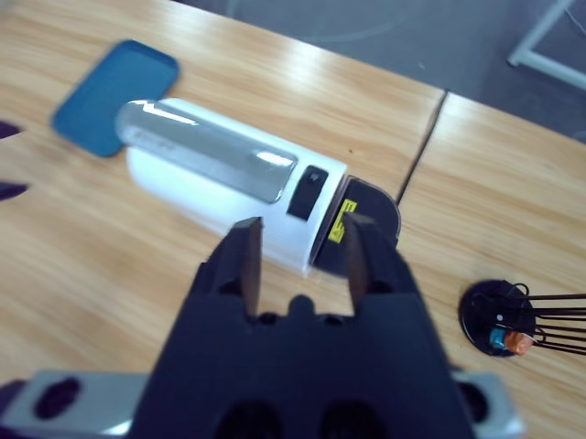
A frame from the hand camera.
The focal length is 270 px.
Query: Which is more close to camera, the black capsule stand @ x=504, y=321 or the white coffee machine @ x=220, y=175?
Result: white coffee machine
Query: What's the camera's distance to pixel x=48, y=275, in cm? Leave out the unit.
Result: 43.8
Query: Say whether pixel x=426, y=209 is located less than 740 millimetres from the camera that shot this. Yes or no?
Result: Yes
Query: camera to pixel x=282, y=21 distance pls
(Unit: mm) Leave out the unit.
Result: 1533
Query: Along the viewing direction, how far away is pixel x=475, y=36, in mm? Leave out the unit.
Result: 1474
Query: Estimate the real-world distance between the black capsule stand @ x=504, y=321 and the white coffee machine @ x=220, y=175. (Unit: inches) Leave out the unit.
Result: 16.3
